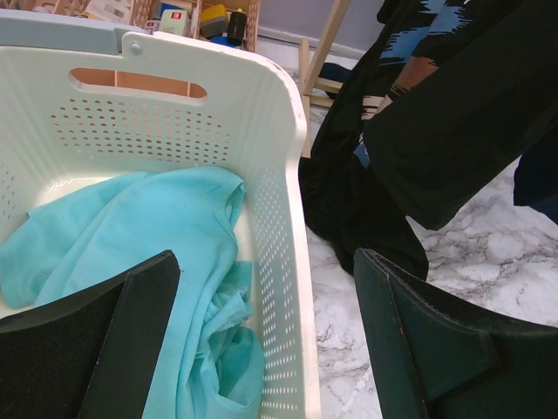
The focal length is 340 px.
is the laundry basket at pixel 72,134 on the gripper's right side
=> nope
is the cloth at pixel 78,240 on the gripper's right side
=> nope
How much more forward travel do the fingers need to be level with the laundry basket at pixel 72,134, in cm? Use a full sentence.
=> The axial distance from the jaws to the laundry basket at pixel 72,134 is 20.1 centimeters.
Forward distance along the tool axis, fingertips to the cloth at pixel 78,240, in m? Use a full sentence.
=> The gripper's remaining advance to be level with the cloth at pixel 78,240 is 0.106 meters.
